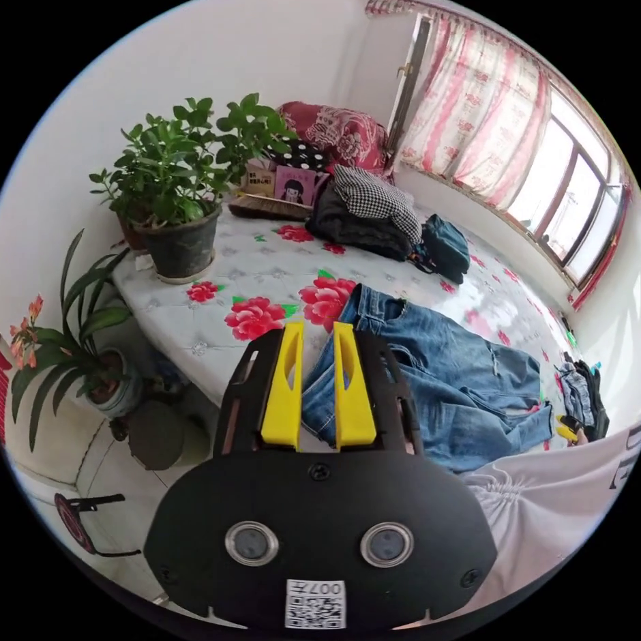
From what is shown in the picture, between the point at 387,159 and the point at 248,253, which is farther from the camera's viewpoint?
the point at 387,159

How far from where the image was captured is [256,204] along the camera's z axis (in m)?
0.728

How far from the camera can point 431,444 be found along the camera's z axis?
278 mm

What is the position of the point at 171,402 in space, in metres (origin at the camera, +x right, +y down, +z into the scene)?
(-0.903, 0.491, 0.888)

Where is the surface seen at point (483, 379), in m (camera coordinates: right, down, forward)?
(0.474, 0.170, 0.418)

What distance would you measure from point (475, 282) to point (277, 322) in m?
1.069

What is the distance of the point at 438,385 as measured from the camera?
359mm

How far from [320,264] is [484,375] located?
62.3 cm

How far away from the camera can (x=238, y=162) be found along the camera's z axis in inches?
13.58

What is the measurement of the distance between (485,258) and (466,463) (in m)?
1.694

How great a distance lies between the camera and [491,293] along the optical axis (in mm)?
822

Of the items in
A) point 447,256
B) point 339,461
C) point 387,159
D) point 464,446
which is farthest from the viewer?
point 387,159

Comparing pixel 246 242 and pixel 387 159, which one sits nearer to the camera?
pixel 246 242

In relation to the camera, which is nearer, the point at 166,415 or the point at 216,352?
the point at 216,352

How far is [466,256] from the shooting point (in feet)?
2.327

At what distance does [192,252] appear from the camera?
39.9 cm

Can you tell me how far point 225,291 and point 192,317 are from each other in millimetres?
113

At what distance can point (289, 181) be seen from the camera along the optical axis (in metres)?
0.803

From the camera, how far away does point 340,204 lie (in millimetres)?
638

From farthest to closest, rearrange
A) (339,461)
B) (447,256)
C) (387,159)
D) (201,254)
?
1. (387,159)
2. (447,256)
3. (201,254)
4. (339,461)

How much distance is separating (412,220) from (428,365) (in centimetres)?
55.5

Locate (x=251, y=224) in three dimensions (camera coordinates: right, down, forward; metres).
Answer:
(-0.292, -0.402, 0.721)

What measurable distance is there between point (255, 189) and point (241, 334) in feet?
3.293
